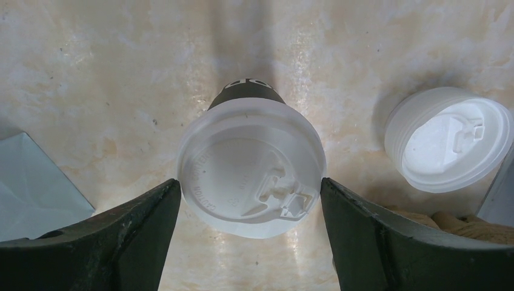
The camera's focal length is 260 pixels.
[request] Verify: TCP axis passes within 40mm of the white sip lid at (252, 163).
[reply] yes
